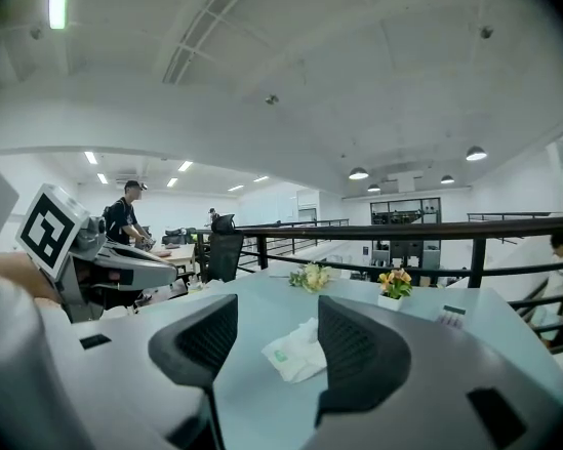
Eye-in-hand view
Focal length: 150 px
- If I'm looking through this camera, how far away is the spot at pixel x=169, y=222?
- 519.0 cm
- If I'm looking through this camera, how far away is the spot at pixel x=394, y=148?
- 387.5 cm
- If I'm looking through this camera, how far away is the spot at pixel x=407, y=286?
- 36.0 cm
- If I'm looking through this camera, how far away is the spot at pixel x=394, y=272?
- 40.8 cm
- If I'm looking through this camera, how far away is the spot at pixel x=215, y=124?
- 231.9 cm
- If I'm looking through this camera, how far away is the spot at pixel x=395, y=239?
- 66.2 cm
